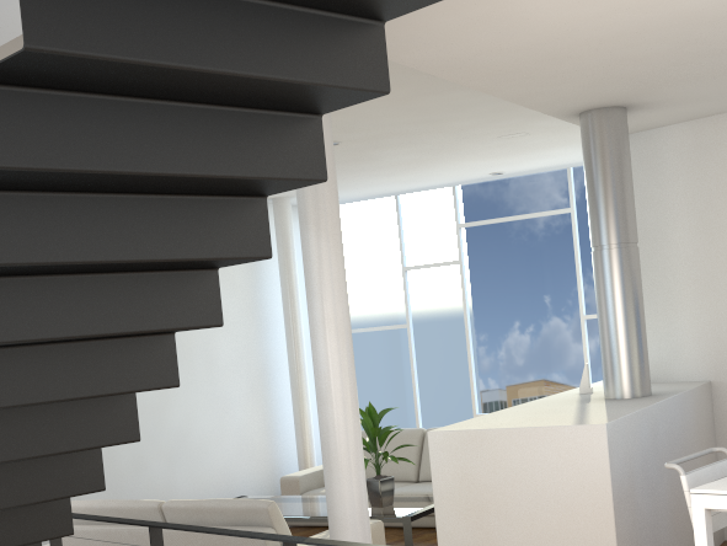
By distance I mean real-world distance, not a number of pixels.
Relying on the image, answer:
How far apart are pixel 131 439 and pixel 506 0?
176cm

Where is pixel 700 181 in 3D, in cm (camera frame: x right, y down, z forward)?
(174, -47, 567)

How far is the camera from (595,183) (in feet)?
16.8

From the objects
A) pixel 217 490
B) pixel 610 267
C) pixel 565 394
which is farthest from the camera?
pixel 217 490

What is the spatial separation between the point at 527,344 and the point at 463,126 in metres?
2.98

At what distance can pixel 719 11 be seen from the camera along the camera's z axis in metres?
3.60

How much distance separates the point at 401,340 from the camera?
31.1 ft

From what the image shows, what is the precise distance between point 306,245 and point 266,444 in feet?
16.9

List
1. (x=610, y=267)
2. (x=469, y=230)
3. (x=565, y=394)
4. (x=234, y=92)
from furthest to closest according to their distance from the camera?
(x=469, y=230)
(x=565, y=394)
(x=610, y=267)
(x=234, y=92)

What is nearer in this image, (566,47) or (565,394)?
(566,47)

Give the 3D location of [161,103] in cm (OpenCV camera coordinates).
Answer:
(-44, -37, 245)

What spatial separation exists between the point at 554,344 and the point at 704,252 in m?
3.20

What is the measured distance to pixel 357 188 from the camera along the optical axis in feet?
28.7

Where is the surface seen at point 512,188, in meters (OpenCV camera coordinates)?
(1.22, -0.68, 8.97)

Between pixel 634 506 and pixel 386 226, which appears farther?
pixel 386 226

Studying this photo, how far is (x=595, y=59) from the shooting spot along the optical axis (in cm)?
412

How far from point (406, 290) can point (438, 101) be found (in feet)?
12.8

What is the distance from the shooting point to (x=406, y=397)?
9453 mm

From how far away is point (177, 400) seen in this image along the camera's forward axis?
7864 millimetres

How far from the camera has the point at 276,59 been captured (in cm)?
237

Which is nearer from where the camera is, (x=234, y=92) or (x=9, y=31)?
(x=234, y=92)

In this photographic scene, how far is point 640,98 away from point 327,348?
6.86ft

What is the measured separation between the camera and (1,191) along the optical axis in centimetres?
242
